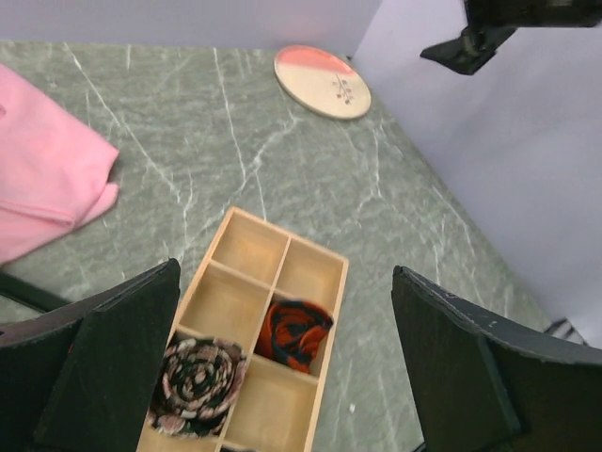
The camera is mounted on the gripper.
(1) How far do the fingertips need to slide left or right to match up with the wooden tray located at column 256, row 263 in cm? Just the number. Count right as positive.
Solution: -5.1
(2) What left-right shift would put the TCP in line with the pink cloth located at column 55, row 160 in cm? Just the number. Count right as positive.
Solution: -27.6
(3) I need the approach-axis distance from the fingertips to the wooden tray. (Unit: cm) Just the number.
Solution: 17.8
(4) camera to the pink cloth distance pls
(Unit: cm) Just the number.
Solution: 41.5
